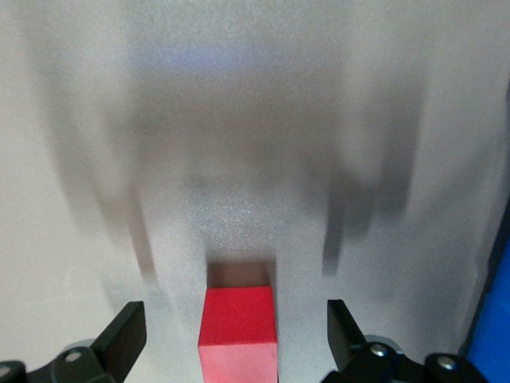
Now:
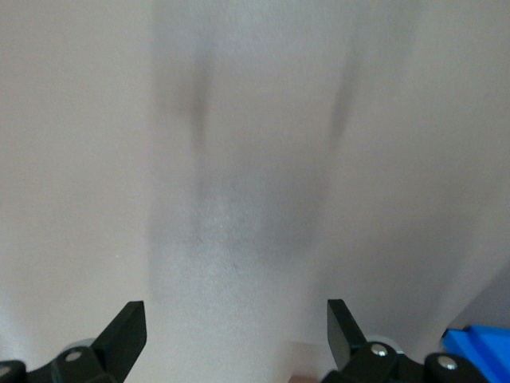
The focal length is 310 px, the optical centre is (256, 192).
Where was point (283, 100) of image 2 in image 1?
out of view
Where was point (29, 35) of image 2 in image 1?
out of view
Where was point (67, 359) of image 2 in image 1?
on the gripper
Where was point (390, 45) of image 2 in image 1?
out of view
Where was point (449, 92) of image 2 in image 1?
out of view
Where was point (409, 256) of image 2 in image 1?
out of view
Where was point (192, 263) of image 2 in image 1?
out of view
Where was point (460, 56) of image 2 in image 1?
out of view
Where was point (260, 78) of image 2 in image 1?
out of view
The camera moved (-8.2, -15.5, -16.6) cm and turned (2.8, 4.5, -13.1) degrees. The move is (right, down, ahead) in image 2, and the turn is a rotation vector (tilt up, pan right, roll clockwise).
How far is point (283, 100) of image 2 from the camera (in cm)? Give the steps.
Match in image 1: out of view, so can't triangulate
Depth by eye ≈ 20.9 cm
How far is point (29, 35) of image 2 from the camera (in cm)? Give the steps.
Match in image 1: out of view, so can't triangulate
Depth by eye ≈ 19.1 cm
